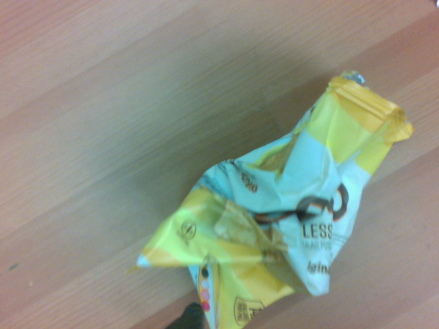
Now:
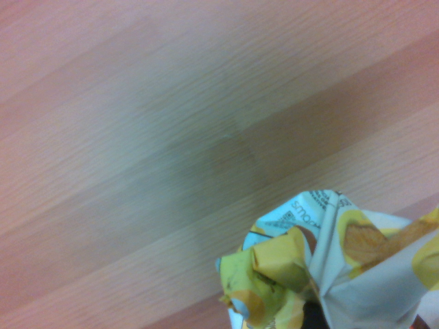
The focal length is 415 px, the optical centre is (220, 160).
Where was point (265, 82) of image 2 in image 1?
[288, 61]
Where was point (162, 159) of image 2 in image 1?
[200, 130]
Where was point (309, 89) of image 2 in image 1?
[324, 66]
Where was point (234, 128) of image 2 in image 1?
[262, 101]
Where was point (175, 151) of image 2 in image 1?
[211, 123]
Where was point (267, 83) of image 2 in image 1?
[289, 62]
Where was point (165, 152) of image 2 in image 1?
[202, 124]
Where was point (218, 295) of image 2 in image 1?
hidden
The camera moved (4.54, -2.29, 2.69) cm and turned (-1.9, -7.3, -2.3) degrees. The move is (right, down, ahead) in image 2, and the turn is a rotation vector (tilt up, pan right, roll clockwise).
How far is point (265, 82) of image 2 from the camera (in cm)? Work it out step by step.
In image 1: (288, 61)
Lens distortion: small
With the camera's turn undone = (288, 61) rotated by (1.9, 7.3, 2.3) degrees = (349, 47)
Shift in x = 349 − 265 = 84 px
Pixels from centre = 349 − 220 = 129 px
Depth = (focal length × move right − pixels from centre × move ahead) ÷ shift = (415 × 4.54 − 129 × 2.69) ÷ 84 = (1884.1 − 347.01) ÷ 84 = 1537.09 ÷ 84 = 18.3 cm
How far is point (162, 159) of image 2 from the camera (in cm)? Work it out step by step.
In image 1: (200, 130)
Lens distortion: small
With the camera's turn undone = (200, 130) rotated by (1.9, 7.3, 2.3) degrees = (254, 116)
Shift in x = 254 − 162 = 92 px
Pixels from centre = 254 − 220 = 34 px
Depth = (focal length × move right − pixels from centre × move ahead) ÷ shift = (415 × 4.54 − 34 × 2.69) ÷ 92 = (1884.1 − 91.46) ÷ 92 = 1792.64 ÷ 92 = 19.5 cm
